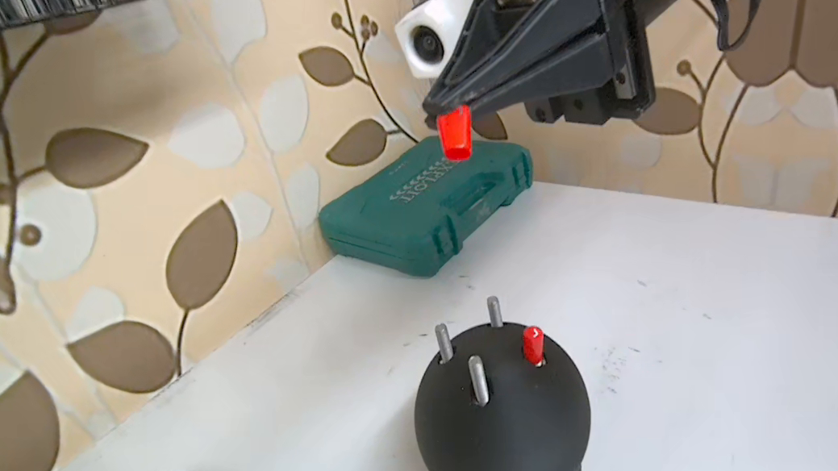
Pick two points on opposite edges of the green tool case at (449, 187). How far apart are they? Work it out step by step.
Real size ≈ 25.9 cm
Edges: (355, 258), (511, 142)
Size in the image = sqrt((511 - 355)^2 + (258 - 142)^2) = 194 px
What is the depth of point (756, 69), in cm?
60.6
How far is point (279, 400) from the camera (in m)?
0.512
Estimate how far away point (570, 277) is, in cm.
57.6
